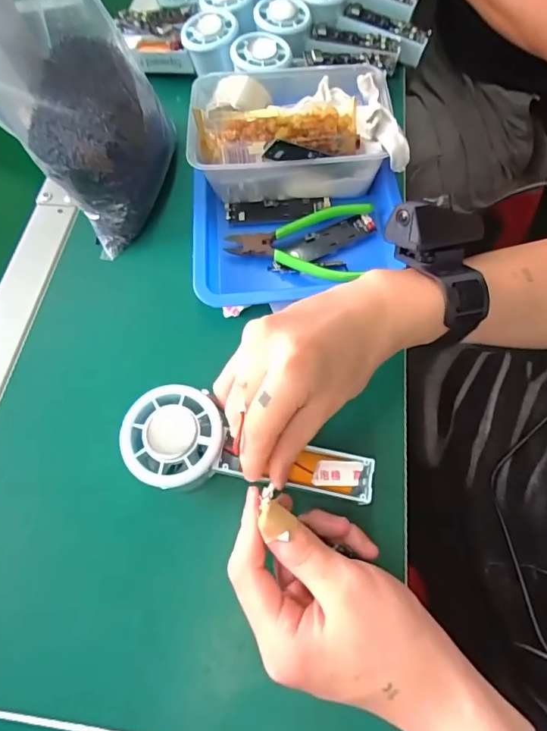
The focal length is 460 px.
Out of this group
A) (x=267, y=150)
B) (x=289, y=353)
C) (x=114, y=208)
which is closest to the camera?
(x=289, y=353)

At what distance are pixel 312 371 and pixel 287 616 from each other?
0.12 meters

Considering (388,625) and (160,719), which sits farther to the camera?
(160,719)

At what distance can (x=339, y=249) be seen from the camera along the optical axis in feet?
1.22

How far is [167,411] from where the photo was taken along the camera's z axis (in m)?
0.28

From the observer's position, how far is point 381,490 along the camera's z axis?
0.31 metres

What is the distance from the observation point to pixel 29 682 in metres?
0.31

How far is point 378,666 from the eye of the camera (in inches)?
9.17

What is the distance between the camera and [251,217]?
0.39 meters

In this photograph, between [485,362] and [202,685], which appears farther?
[485,362]

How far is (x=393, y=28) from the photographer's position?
1.415 ft

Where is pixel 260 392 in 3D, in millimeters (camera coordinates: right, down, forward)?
(-6, 11, 241)

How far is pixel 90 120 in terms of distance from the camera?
319 millimetres

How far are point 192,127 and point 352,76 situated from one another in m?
0.15

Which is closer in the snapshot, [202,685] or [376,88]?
[202,685]

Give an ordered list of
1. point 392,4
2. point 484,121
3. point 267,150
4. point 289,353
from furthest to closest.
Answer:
point 484,121 > point 392,4 > point 267,150 > point 289,353

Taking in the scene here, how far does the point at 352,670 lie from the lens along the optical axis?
0.23m

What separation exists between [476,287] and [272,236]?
0.17m

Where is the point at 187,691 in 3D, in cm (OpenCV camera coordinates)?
(-4.8, 17.9, 29.1)

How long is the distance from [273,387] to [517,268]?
19.7cm

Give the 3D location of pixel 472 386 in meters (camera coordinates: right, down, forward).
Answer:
(0.170, 0.014, 0.394)

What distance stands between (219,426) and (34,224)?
0.952 ft

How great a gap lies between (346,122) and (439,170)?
0.35 m
